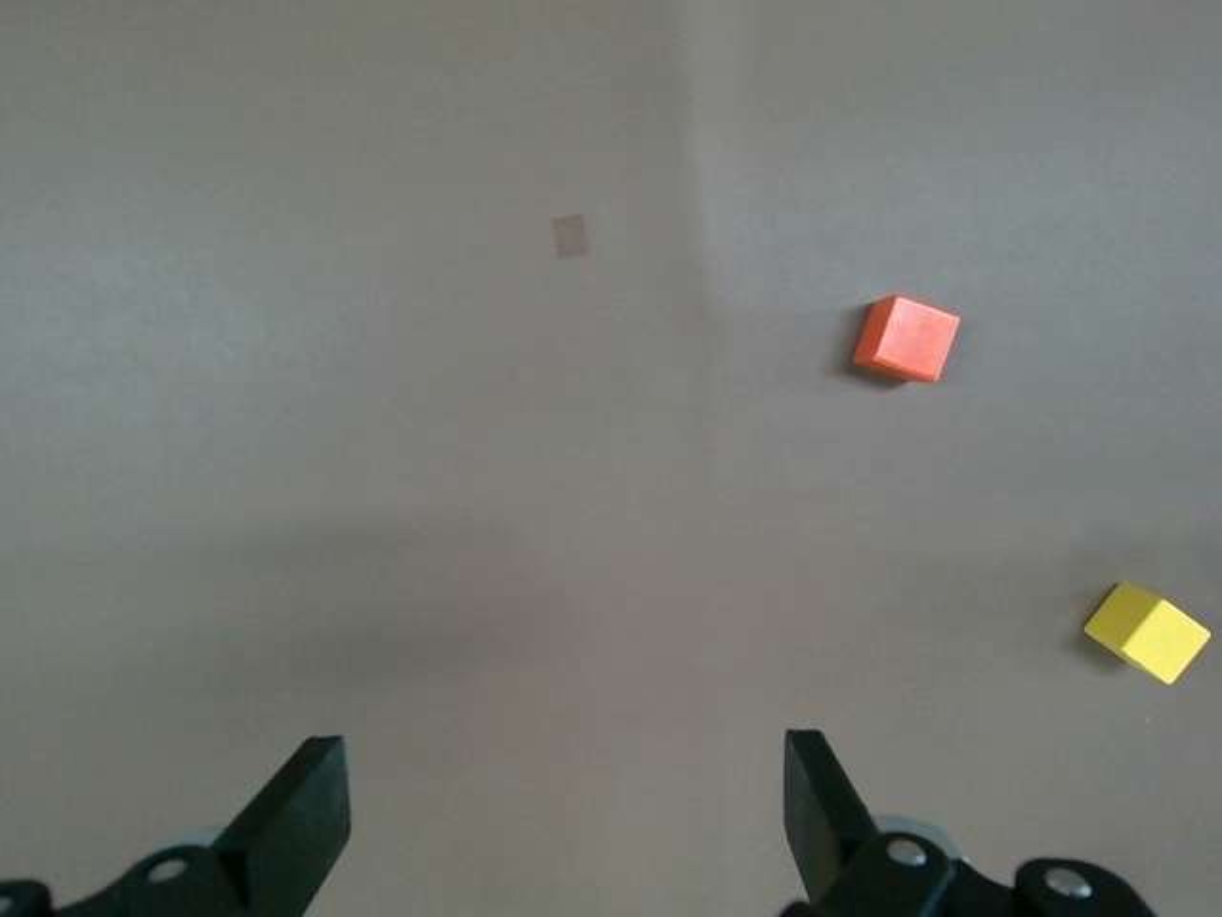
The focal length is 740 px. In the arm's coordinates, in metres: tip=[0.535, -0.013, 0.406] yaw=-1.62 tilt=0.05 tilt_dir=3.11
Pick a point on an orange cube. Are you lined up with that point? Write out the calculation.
Orange cube: at (909, 335)
Going straight down, the gripper lands at: (603, 476)
Offset right in the picture ≈ 0.217 m
Offset up in the picture ≈ 0.103 m
Picture right, in the arm's axes = (cos(yaw), sin(yaw)) = (cos(-1.62), sin(-1.62)) = (-0.049, -0.999)
Picture up, in the arm's axes = (-sin(yaw), cos(yaw)) = (0.999, -0.049)
Move = offset right · picture right + offset up · picture up = 0.217 · (-0.049, -0.999) + 0.103 · (0.999, -0.049) = (0.092, -0.222) m
New position = tip + move = (0.535, -0.013) + (0.092, -0.222) = (0.627, -0.235) m
Length of the move = √(0.092² + (-0.222)²) = 0.240 m
Lined up (within 0.02 m)? 0.240 ≥ 0.02, so no
